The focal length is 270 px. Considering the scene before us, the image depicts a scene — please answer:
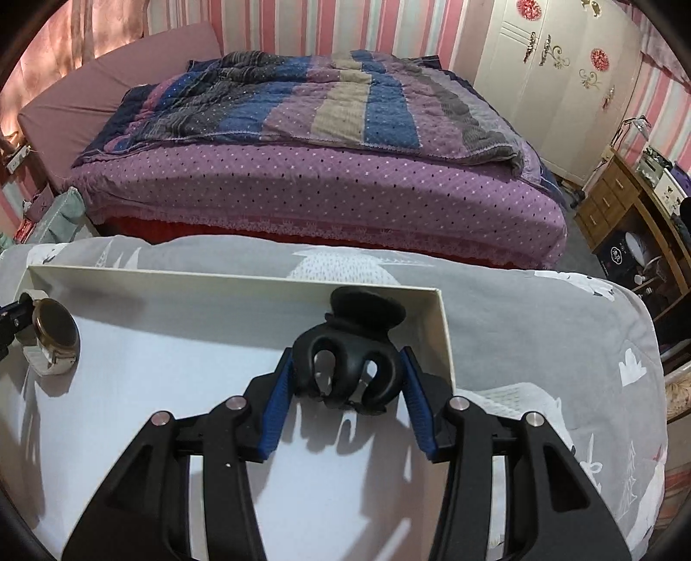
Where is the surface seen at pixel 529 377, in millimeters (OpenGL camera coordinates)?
(114, -59, -130)

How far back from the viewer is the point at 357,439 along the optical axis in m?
0.111

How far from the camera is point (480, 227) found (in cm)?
75.1

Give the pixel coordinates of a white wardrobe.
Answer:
[562, 65]

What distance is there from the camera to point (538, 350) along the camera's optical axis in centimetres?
14.1

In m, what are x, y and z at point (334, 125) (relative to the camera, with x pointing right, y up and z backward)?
(-0.036, 0.477, -0.704)

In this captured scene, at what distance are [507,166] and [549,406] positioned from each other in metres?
0.861

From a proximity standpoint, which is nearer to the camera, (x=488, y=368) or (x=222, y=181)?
(x=488, y=368)

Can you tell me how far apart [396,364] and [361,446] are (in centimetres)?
4.7

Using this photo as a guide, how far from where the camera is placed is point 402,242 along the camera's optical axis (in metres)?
0.844

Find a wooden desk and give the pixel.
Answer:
[626,203]

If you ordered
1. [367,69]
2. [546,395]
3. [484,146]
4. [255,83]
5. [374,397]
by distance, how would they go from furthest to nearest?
[367,69] → [255,83] → [484,146] → [546,395] → [374,397]

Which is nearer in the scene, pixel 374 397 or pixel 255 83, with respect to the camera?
pixel 374 397

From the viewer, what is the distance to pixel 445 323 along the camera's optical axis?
0.358 feet

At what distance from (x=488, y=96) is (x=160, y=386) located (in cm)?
226.5

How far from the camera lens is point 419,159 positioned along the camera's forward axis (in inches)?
27.43

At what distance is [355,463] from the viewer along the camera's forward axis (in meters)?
0.104

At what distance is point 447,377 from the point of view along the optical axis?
0.329ft

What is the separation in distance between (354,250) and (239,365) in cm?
10.6
